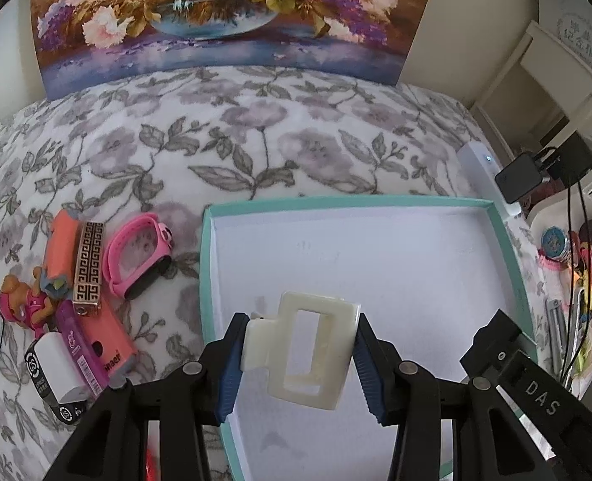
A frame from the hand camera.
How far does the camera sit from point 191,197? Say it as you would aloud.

Twenty centimetres.

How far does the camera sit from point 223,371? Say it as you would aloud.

Seven centimetres.

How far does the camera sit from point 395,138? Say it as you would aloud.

Twenty-eight centimetres.

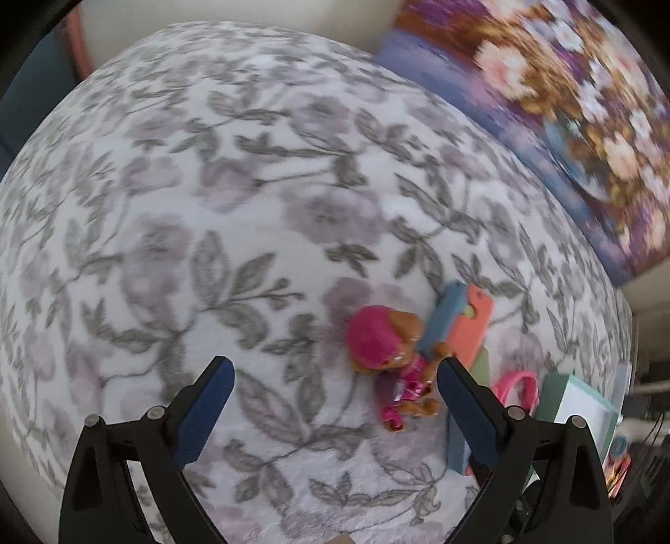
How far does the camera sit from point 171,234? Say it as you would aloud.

Fifteen centimetres.

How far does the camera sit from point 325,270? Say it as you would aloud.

Seventeen centimetres.

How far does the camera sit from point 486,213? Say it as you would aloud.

Twenty-one centimetres.

